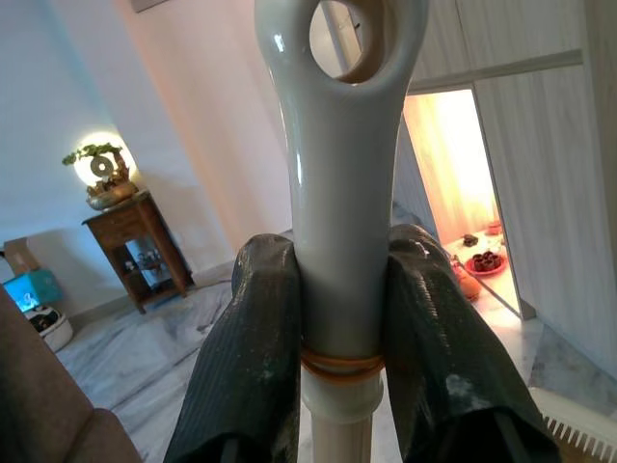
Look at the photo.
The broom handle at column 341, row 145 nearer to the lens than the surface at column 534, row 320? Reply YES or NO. YES
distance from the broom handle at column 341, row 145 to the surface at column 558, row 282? approximately 44.6in
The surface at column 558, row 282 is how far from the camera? approximately 39.1in
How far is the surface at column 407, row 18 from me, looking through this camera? approximately 2.6in
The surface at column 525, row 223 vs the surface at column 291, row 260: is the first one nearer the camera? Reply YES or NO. NO
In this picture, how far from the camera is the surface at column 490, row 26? approximately 35.3in
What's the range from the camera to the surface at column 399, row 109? approximately 2.8in
